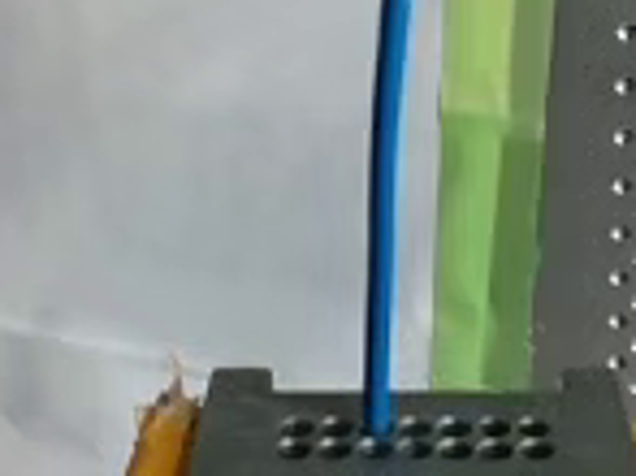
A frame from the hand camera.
So is the point at x=343, y=136 further from the camera than 0.2 metres, would you say? (yes/no)

Yes.

What is the depth value of the point at x=253, y=36?

0.516 metres.

I need to know which of the point at x=625, y=287 and the point at x=127, y=257 is farther from the camera.

The point at x=127, y=257.

